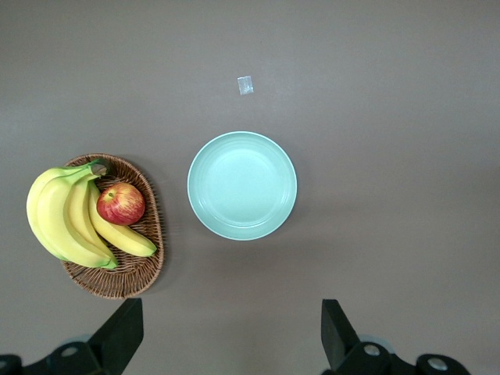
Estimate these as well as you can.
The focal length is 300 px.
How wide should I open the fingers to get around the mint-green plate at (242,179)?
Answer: That'd be about 197 mm.
